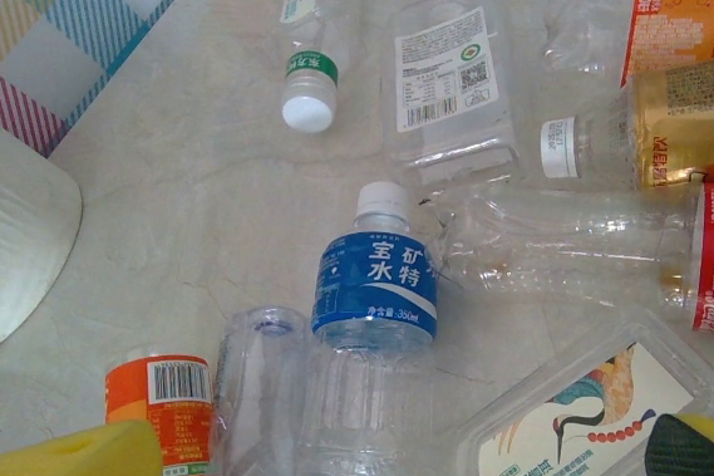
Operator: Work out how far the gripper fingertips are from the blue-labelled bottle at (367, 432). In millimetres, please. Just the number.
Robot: 131
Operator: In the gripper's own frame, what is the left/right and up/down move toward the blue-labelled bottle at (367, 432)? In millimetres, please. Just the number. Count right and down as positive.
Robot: (-14, 92)
